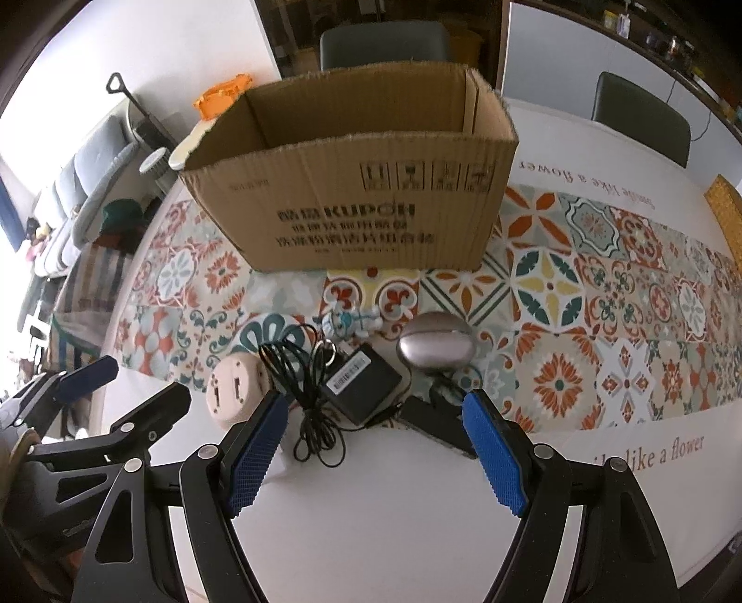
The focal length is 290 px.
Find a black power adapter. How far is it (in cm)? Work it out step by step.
Location: (364, 380)
Opposite edges: (337, 408), (385, 360)
Apparent size = sqrt((385 - 337)^2 + (408 - 360)^2) = 68 px
Actual size ≈ 5.1 cm
Depth = focal length * actual size / apparent size = 290 * 5.1 / 68 = 21.8 cm
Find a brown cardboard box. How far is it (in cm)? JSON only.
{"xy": [382, 166], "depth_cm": 15.3}
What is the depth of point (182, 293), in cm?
30.2
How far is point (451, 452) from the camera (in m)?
0.208
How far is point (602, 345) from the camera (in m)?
0.219
